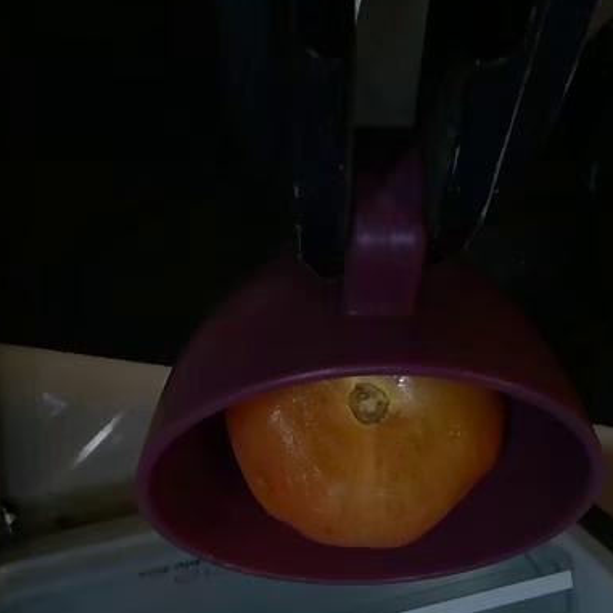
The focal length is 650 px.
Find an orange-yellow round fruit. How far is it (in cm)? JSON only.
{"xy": [359, 460], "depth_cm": 12.5}
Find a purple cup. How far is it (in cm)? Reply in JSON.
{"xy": [399, 317], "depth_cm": 9.7}
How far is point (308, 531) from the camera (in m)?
0.138
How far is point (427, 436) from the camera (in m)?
0.127
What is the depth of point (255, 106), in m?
0.069
